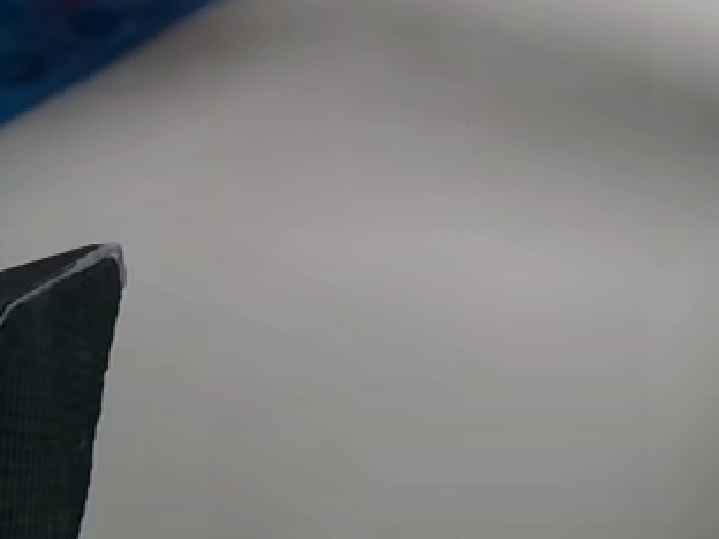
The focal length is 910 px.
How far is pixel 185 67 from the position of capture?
0.290m

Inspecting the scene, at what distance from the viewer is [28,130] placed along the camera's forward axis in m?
0.264

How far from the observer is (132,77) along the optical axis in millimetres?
285

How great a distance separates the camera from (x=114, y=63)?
0.953ft

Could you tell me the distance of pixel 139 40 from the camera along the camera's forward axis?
0.300 m

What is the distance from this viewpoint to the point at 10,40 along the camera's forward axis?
10.43 inches

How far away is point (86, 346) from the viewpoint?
3.58 inches

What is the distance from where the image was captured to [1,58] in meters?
0.264

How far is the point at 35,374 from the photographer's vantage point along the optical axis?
78 mm
